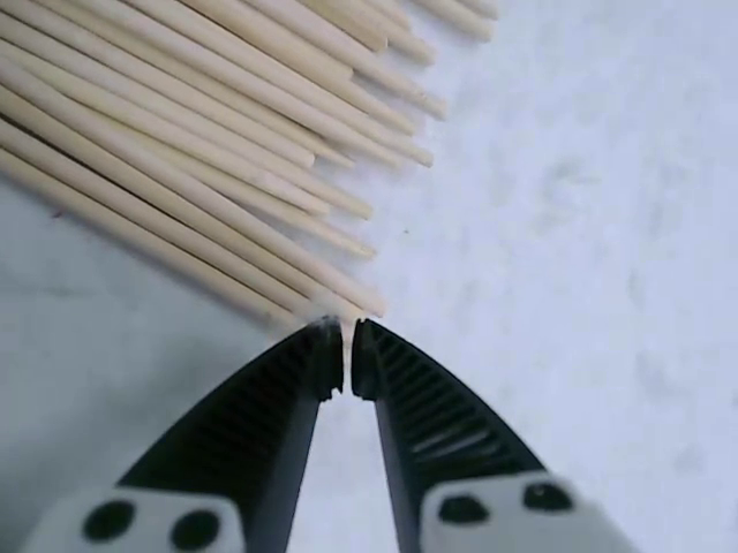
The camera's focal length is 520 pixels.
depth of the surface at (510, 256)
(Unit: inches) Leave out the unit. 7.2
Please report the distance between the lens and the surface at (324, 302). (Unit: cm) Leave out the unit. 15.8
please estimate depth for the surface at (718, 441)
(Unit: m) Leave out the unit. 0.201
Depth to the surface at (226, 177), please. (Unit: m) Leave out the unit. 0.154
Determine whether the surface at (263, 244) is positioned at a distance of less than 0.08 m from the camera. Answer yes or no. no
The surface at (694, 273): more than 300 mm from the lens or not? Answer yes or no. no
